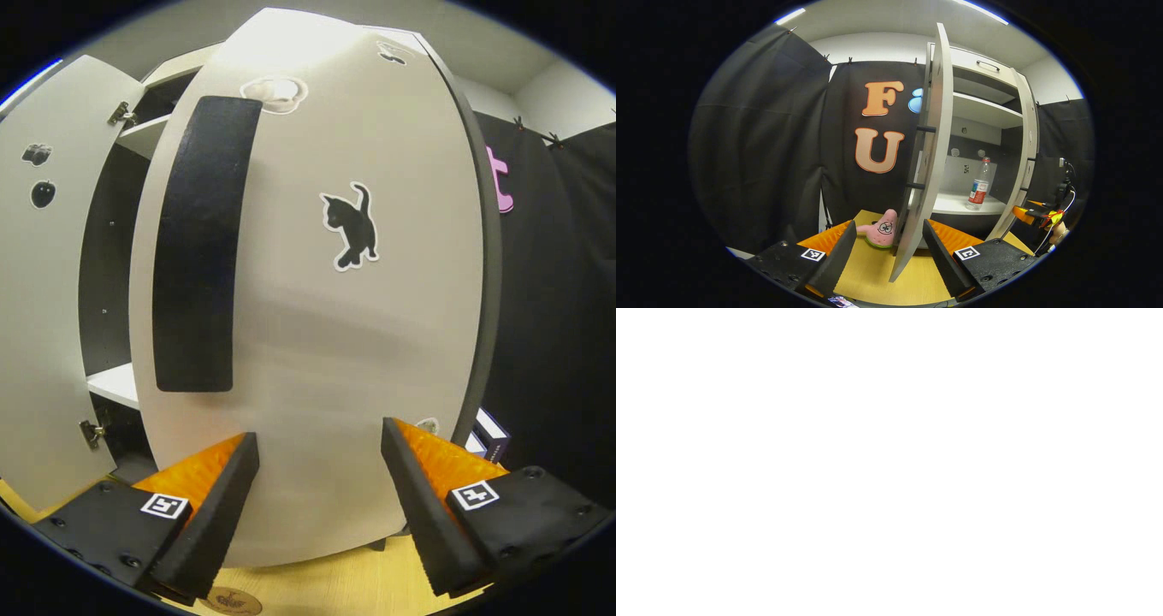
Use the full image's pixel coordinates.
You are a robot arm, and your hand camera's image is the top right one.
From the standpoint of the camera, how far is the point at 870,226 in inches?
21.10

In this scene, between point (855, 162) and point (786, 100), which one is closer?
point (786, 100)

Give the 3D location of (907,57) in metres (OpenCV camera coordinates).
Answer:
(0.155, -0.937, 0.849)

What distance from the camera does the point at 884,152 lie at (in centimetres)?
85.7

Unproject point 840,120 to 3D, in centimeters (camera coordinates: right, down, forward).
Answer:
(-34.0, -27.7, 87.7)

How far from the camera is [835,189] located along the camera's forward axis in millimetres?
879

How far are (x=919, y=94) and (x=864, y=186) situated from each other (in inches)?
31.46

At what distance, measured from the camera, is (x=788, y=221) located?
21.69 inches

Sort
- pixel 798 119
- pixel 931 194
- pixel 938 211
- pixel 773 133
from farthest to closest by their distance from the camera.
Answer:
pixel 798 119
pixel 773 133
pixel 938 211
pixel 931 194

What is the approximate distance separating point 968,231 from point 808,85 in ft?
4.441

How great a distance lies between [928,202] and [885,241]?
46.6 cm

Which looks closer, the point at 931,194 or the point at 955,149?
the point at 931,194

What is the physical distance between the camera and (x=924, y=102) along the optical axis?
0.384m

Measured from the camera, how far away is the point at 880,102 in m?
0.848

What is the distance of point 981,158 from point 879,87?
83.5 centimetres

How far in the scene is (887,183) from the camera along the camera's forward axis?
0.875 metres

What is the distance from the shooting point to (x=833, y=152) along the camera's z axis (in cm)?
86.5

